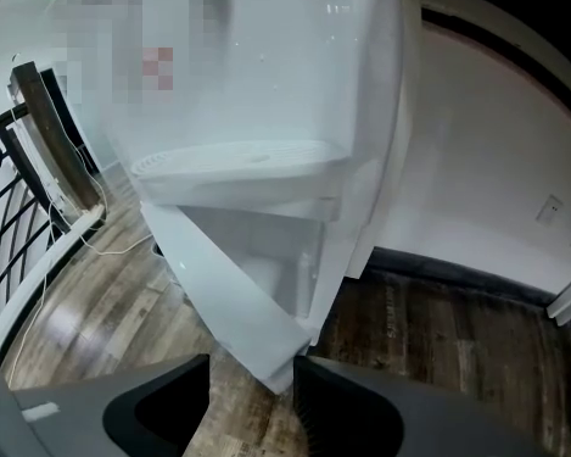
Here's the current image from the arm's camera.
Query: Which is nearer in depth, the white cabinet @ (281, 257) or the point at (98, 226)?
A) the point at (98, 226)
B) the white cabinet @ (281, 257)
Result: B
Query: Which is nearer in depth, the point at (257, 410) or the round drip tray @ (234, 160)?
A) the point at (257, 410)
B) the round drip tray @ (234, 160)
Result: B
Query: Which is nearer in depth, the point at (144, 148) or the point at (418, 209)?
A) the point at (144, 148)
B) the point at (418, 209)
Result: A
